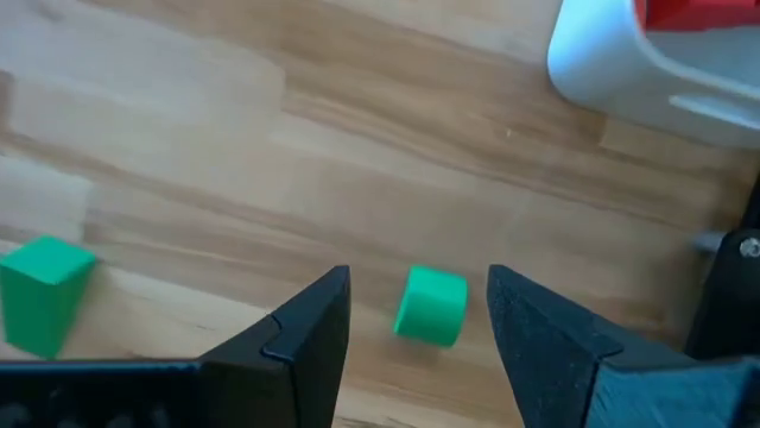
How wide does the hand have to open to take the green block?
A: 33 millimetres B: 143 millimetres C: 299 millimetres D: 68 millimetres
A

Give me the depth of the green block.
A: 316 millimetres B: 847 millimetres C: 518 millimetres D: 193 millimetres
D

